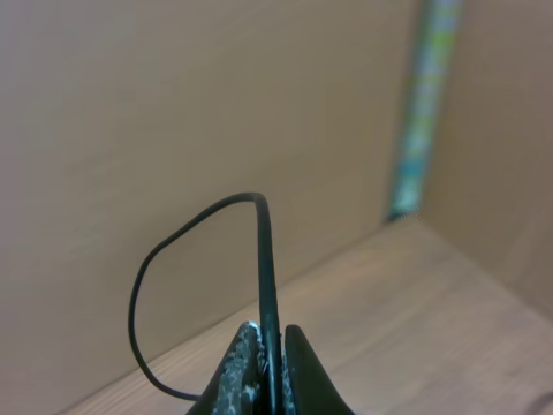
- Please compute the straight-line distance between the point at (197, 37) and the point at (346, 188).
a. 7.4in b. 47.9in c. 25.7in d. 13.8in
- d
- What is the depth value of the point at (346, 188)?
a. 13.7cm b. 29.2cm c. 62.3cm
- c
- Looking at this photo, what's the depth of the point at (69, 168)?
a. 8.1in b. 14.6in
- b
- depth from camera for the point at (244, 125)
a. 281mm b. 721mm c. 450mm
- c
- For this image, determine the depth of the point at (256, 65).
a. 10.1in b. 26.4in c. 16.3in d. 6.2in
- c
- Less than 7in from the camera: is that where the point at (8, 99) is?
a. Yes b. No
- b
